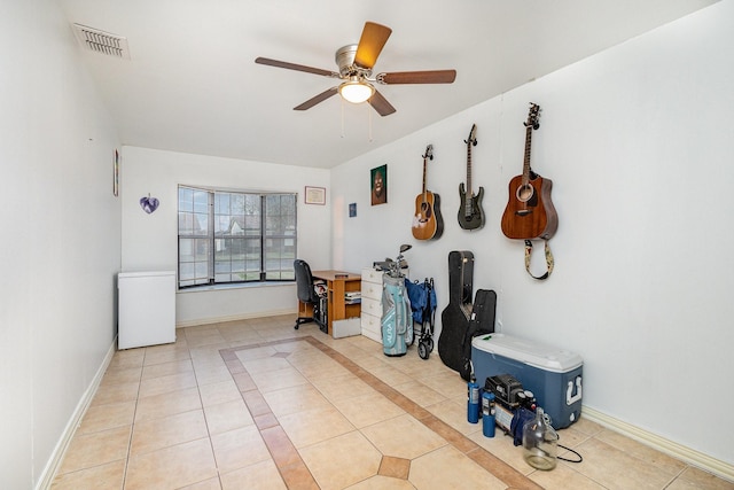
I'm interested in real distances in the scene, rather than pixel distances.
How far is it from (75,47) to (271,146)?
2464mm

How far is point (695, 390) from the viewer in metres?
1.91

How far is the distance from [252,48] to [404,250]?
2402mm

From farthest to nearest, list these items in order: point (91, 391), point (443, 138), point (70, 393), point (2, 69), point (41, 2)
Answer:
point (443, 138), point (91, 391), point (70, 393), point (41, 2), point (2, 69)

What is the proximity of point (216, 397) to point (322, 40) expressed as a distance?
281cm

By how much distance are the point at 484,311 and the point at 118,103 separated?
3960 millimetres

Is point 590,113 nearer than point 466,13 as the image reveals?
No

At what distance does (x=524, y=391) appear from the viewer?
2.18 meters

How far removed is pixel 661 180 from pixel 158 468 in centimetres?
342

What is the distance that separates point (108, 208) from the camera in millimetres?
3512

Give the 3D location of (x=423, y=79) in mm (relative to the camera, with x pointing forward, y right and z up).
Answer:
(2100, 360, 1047)

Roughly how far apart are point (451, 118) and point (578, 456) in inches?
119

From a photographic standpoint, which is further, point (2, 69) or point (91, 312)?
point (91, 312)

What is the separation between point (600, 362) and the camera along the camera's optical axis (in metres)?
2.32

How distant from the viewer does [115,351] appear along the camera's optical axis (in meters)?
3.76

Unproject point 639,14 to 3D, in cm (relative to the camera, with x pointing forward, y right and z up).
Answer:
(190, 156, 132)

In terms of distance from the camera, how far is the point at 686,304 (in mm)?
1945

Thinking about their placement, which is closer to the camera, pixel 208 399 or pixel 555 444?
pixel 555 444

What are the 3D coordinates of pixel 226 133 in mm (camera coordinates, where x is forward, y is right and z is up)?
(4027, -1708, 1353)

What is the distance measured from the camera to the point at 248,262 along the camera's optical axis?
5.62m

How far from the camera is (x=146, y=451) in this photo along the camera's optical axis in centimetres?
202

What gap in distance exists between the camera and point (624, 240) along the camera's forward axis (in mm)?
2205

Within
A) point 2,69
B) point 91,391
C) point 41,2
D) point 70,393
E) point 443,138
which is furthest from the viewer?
point 443,138
